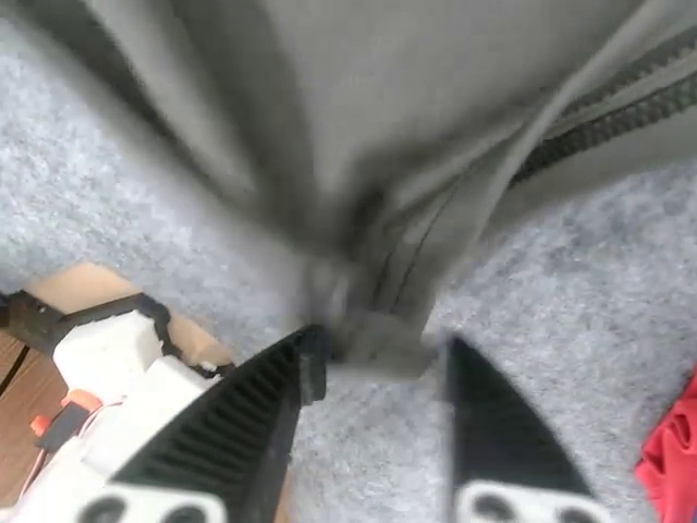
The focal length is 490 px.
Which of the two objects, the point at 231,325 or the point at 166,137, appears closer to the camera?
the point at 166,137

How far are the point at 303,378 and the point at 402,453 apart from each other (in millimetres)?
116

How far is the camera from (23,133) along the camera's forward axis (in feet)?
0.576

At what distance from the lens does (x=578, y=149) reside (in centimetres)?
12.4

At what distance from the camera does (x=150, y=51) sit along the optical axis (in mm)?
139

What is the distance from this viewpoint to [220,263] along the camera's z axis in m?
0.189

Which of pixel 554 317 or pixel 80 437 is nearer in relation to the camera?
pixel 554 317

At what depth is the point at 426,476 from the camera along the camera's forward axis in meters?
0.219

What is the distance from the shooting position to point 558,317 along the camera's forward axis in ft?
0.531

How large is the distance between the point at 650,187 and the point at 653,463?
112 millimetres

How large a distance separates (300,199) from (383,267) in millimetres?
34

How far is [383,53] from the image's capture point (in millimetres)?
128

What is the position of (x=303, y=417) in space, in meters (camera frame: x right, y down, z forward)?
(-0.026, 0.074, 0.234)

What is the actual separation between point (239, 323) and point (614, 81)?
0.159 metres

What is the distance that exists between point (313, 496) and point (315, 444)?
35mm

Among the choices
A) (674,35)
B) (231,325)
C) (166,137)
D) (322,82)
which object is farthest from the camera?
(231,325)

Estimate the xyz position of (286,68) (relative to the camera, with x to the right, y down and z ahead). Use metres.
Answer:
(-0.020, -0.054, 0.136)

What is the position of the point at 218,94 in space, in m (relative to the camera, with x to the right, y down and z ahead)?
(-0.041, -0.049, 0.145)

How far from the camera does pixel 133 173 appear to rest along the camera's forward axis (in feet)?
0.572

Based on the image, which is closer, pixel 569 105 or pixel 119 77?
pixel 569 105

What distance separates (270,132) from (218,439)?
0.301ft

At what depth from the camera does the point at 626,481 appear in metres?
0.208

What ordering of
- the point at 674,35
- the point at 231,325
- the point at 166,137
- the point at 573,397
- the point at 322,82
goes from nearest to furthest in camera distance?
the point at 674,35 → the point at 322,82 → the point at 166,137 → the point at 573,397 → the point at 231,325
